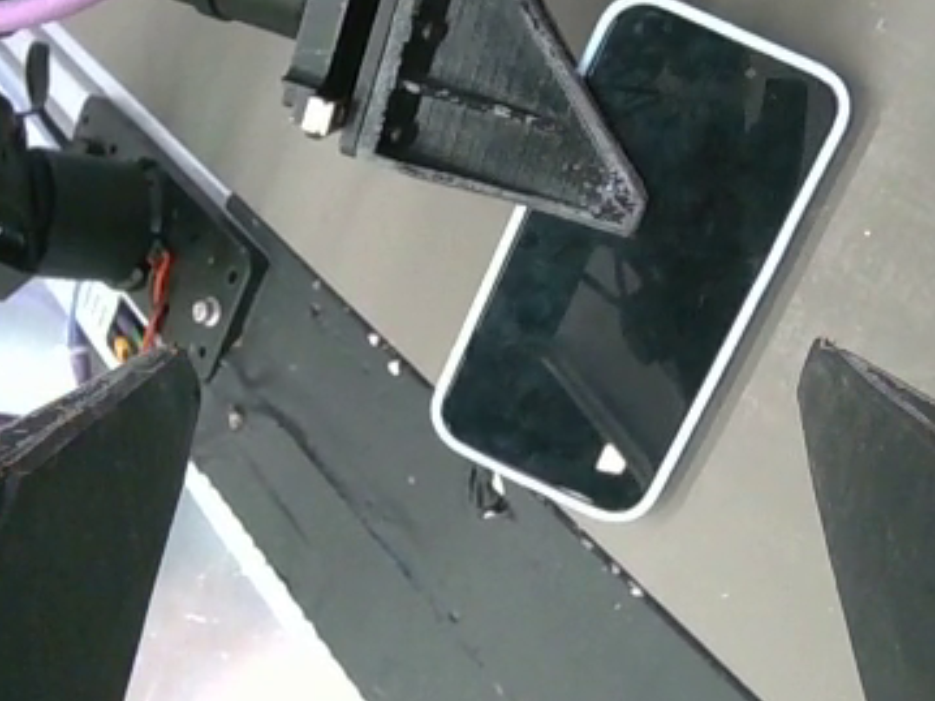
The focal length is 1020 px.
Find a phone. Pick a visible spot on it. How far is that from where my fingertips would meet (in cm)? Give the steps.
Where the fingertips would meet: at (497, 369), depth ~ 14.9 cm
Phone: at (595, 350), depth ~ 32.9 cm
Ahead = object depth - fingertip depth = 32.9 - 14.9 = 18.0 cm
Right of the fingertips ~ 2.7 cm
Down from the fingertips ~ 1.9 cm
Distance = sqrt(ahead**2 + right**2 + down**2) = sqrt(18.0**2 + 2.7**2 + 1.9**2) = 18.3 cm
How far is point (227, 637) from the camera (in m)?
0.450
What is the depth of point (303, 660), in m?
0.416
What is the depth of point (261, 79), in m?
0.486
